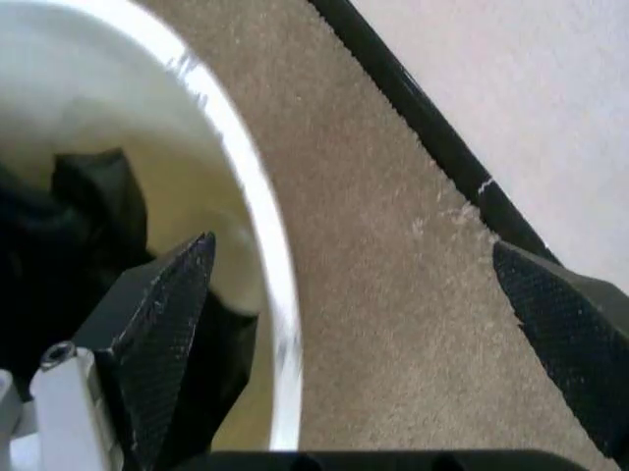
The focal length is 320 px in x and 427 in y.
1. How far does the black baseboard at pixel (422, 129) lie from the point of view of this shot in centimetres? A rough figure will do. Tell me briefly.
Somewhere near 38cm.
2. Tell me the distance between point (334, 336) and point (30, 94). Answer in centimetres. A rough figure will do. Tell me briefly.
Approximately 32cm.
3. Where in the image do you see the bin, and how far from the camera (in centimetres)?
(257, 205), 12cm
